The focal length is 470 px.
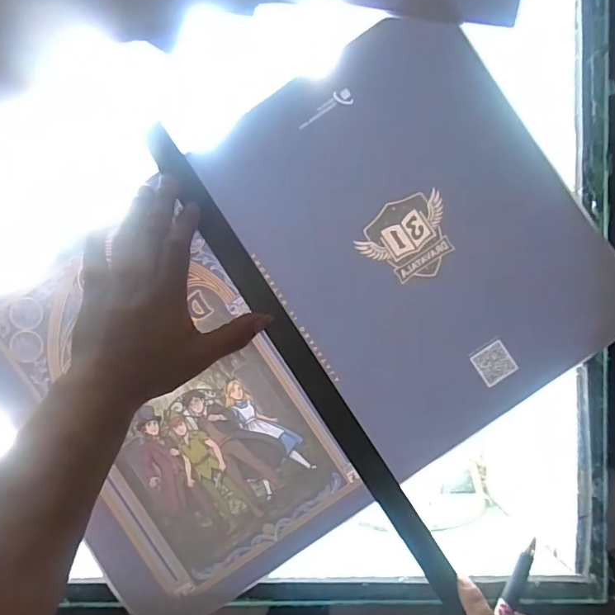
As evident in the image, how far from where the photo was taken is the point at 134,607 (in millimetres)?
364

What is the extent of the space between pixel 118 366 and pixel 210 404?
81mm

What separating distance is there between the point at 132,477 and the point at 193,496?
0.051m

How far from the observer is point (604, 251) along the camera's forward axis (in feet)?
1.260

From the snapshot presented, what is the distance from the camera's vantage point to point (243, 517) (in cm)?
37.0

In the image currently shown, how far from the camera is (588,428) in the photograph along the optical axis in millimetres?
387

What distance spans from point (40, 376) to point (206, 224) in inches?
7.08

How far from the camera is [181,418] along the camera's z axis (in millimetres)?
375

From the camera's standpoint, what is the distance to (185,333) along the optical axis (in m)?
0.353

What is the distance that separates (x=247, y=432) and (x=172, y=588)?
138 millimetres

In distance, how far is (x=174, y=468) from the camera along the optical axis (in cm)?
37.2

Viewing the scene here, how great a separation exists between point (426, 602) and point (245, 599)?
5.75 inches

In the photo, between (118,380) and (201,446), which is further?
(201,446)

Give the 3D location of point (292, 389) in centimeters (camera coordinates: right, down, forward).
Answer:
(-1.2, 6.6, 37.7)

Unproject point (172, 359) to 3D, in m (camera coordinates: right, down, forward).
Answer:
(-0.101, 0.039, 0.349)

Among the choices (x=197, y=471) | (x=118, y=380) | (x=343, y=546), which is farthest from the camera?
(x=343, y=546)

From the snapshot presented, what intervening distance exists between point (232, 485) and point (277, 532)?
0.052 meters

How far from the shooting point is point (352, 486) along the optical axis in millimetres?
374

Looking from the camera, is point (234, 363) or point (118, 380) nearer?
point (118, 380)

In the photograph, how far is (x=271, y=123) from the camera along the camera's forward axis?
1.253 feet

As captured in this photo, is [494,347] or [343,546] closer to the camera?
[494,347]

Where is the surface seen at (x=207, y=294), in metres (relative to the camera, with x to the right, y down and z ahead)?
(-0.081, -0.010, 0.381)

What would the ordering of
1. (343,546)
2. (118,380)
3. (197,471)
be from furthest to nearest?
(343,546) → (197,471) → (118,380)
